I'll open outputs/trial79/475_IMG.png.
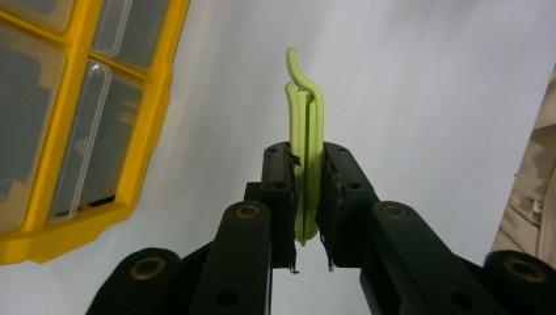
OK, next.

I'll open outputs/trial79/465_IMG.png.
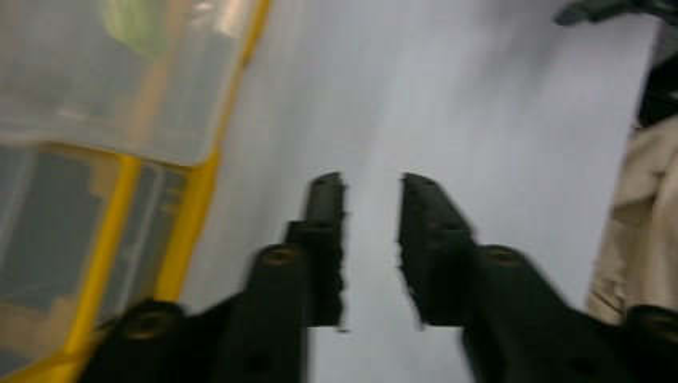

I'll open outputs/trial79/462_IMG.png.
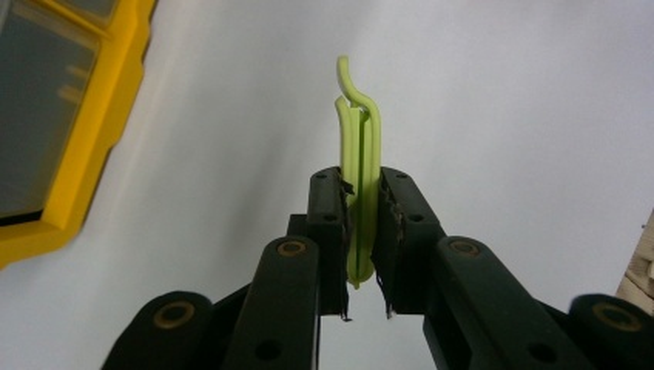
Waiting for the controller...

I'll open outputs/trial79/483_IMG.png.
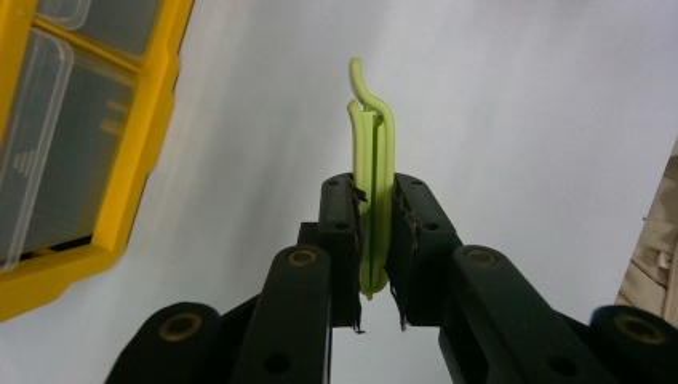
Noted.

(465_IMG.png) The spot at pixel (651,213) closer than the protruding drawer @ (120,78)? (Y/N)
N
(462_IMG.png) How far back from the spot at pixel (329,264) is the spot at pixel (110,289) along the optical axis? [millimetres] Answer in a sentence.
Along the optical axis, the spot at pixel (110,289) is offset behind the spot at pixel (329,264) by 155 millimeters.
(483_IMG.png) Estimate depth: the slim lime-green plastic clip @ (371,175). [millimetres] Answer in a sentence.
The estimated depth of the slim lime-green plastic clip @ (371,175) from the camera is 98 millimeters.
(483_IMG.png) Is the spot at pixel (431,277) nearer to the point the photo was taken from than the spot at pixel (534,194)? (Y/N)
Y
